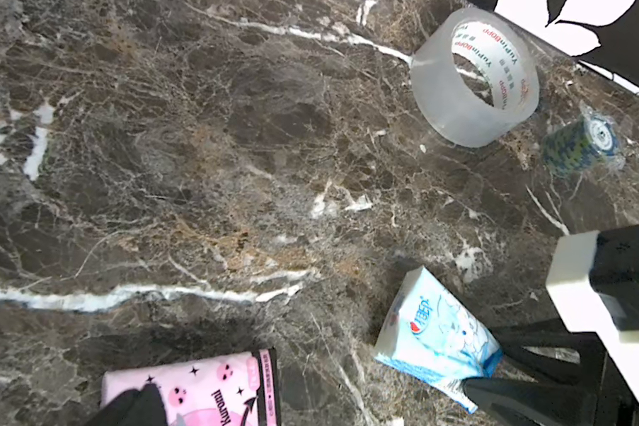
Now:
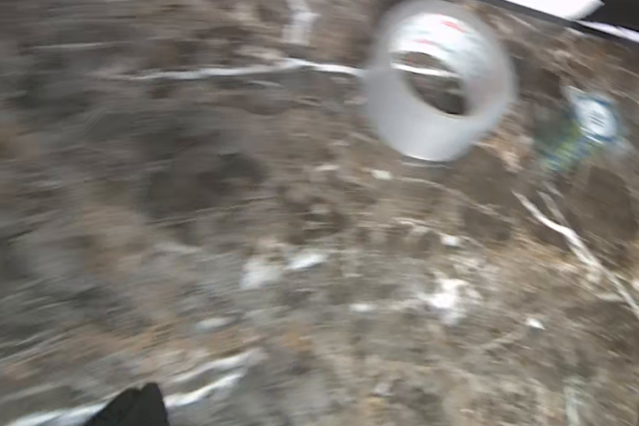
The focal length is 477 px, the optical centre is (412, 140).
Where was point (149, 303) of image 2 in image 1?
[234, 212]
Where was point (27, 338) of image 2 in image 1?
[135, 219]
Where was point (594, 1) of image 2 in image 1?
[596, 45]
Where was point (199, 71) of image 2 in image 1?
[283, 28]
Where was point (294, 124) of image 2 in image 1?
[356, 91]
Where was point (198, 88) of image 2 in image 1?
[282, 43]
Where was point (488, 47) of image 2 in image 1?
[522, 59]
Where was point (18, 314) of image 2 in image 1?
[128, 198]
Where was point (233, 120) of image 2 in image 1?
[308, 76]
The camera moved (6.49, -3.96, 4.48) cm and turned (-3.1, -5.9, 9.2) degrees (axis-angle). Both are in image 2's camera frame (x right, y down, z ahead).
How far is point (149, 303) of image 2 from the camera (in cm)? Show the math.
In image 1: (234, 212)
Lens distortion: small, but non-square pixels can throw off triangulation
Depth ~ 24.0 cm
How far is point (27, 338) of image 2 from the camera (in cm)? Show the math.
In image 1: (135, 219)
Lens distortion: small, but non-square pixels can throw off triangulation
Depth ~ 21.7 cm
